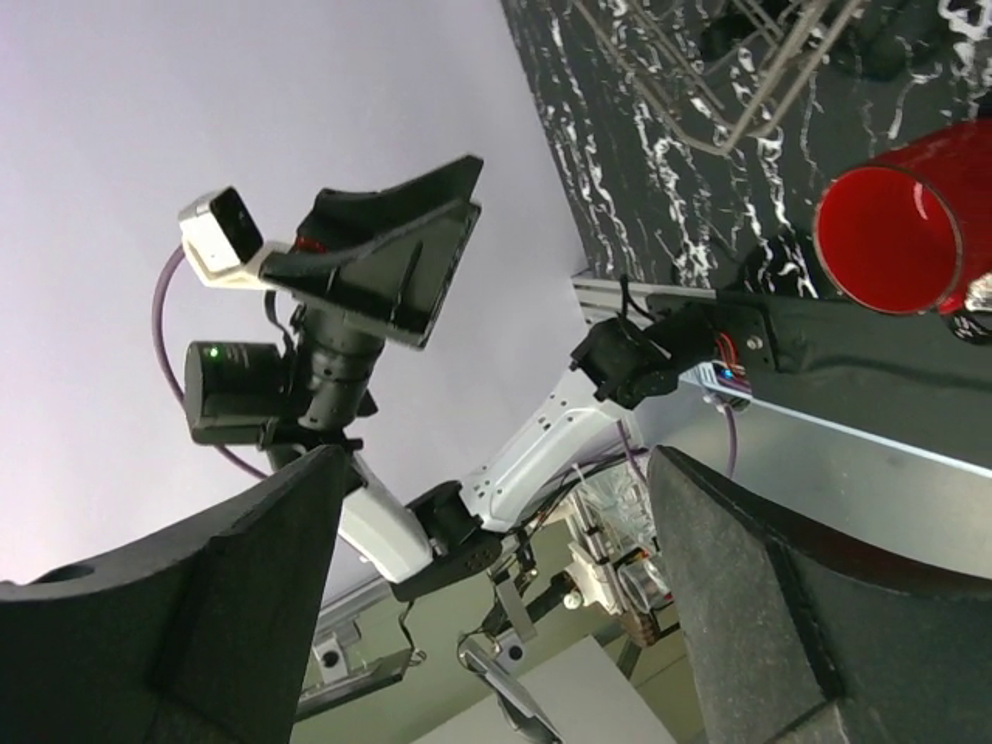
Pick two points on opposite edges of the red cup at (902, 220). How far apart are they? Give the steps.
Physical size ~ 8.9 cm
Endpoints: (902, 148), (902, 313)
Size in pixels = 313 - 148 = 165 px
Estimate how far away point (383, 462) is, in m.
0.897
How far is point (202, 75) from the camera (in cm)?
72.2
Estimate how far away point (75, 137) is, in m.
0.691
